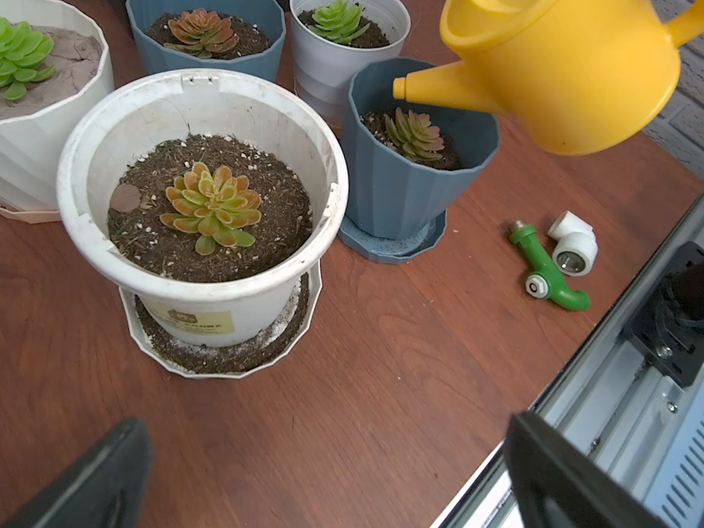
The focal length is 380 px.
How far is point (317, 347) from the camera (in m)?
0.326
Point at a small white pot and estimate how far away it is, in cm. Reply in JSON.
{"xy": [180, 102], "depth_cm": 27.2}
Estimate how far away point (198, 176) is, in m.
0.257
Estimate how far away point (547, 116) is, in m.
0.226
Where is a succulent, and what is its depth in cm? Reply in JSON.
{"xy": [214, 201], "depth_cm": 24.3}
